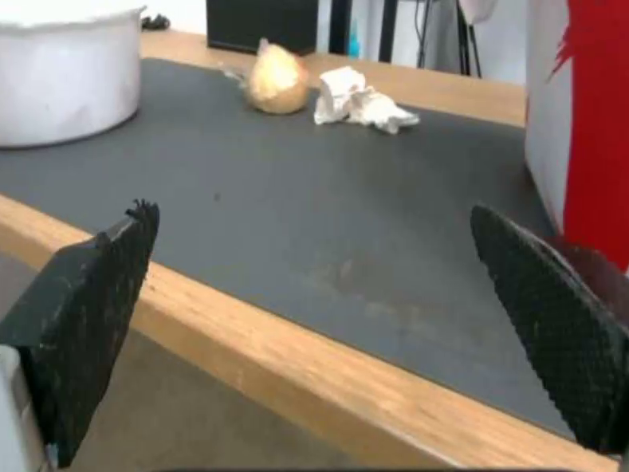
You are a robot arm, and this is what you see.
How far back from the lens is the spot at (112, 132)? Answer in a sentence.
Relative to the camera, the spot at (112, 132) sits at a depth of 40.8 cm.
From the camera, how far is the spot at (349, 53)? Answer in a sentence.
The estimated depth of the spot at (349, 53) from the camera is 105.6 cm.
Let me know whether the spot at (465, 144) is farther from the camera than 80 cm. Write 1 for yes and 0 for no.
0
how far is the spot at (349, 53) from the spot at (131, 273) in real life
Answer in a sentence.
Between the spot at (131, 273) and the spot at (349, 53), the distance is 103.8 cm.
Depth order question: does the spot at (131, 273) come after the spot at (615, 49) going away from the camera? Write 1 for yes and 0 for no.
0
